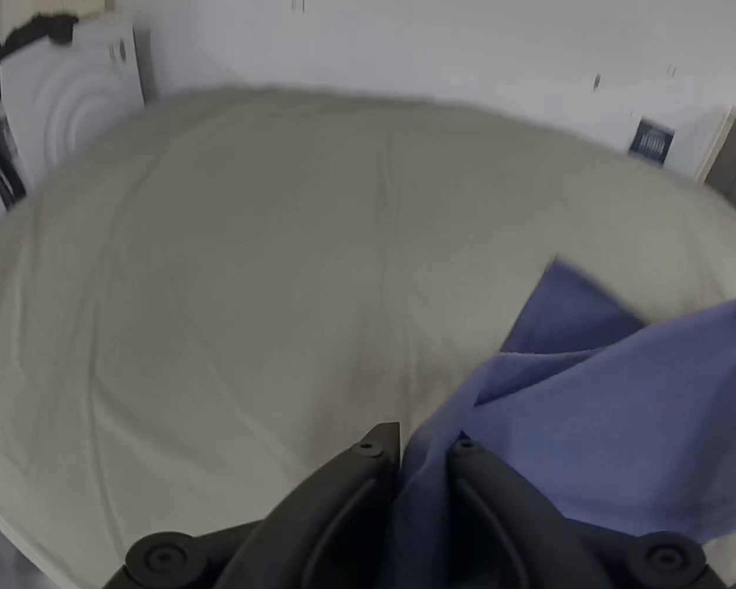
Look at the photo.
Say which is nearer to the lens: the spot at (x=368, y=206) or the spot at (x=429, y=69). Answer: the spot at (x=368, y=206)
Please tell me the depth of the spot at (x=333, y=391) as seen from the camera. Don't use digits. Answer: three hundred fourteen millimetres
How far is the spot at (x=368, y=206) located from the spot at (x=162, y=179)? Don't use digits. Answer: four hundred forty-eight millimetres
